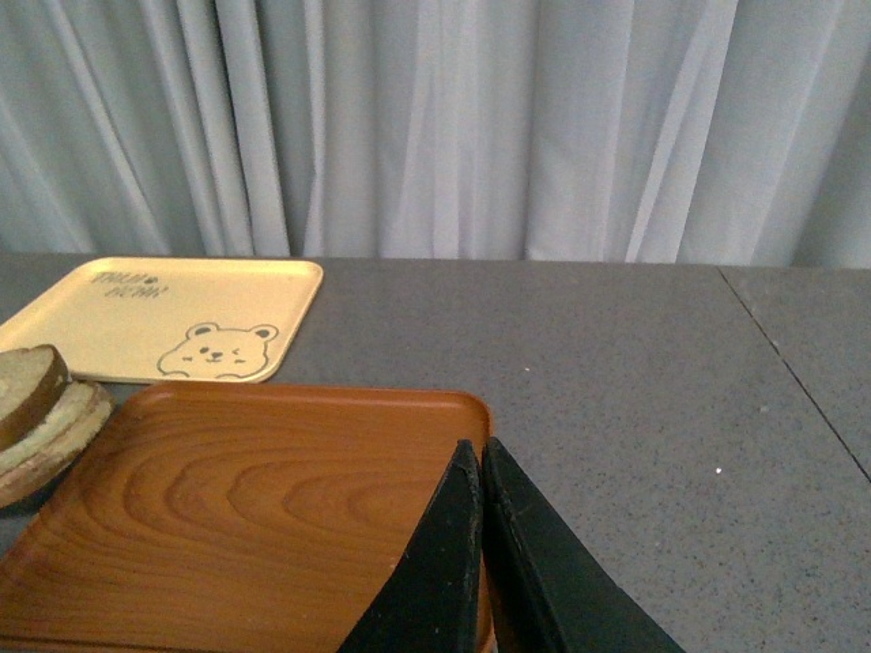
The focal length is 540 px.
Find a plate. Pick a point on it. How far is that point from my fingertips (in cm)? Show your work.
Where the fingertips would meet: pixel (478, 454), depth ~ 10.0 cm
Plate: pixel (128, 320), depth ~ 58.4 cm
Ahead = object depth - fingertip depth = 58.4 - 10.0 = 48.4 cm
Right of the fingertips ~ -34.1 cm
Down from the fingertips ~ -3.6 cm
Distance = sqrt(ahead**2 + right**2 + down**2) = sqrt(48.4**2 + (-34.1)**2 + (-3.6)**2) = 59.3 cm
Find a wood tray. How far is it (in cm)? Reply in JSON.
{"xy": [234, 517], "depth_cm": 37.0}
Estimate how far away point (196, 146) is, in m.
0.62
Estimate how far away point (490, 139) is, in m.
0.61
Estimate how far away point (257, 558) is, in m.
0.34
